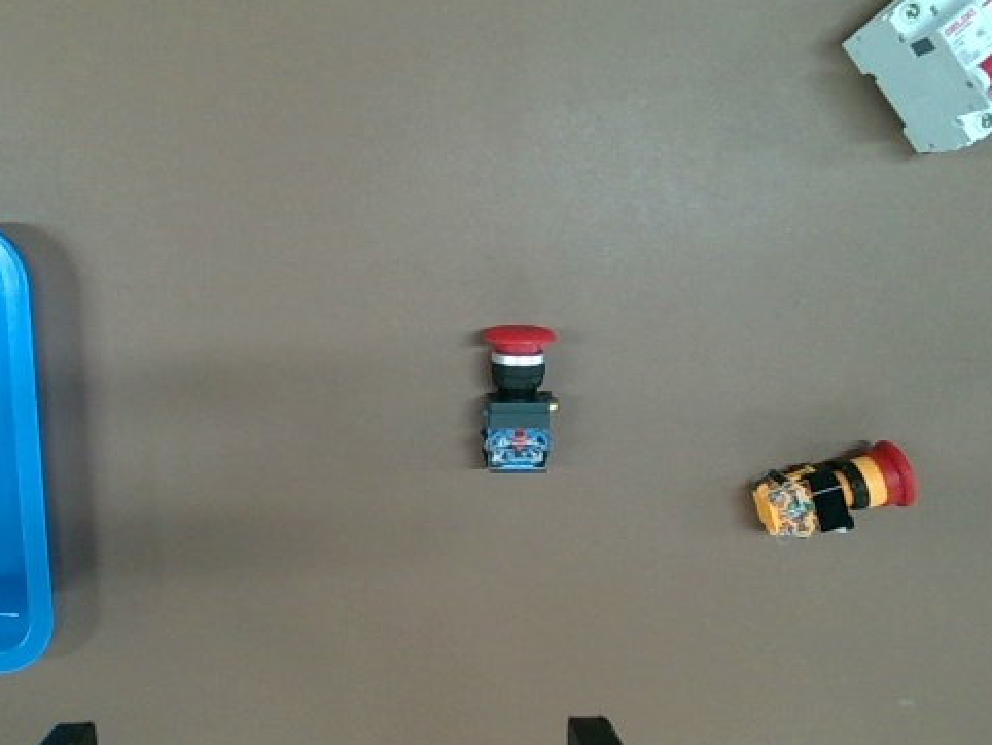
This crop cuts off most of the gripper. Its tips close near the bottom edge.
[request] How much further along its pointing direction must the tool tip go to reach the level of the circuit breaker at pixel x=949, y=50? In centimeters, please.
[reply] 21.4 centimetres
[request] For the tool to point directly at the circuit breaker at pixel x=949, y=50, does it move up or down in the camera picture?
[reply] Up
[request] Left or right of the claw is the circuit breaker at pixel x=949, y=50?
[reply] Right
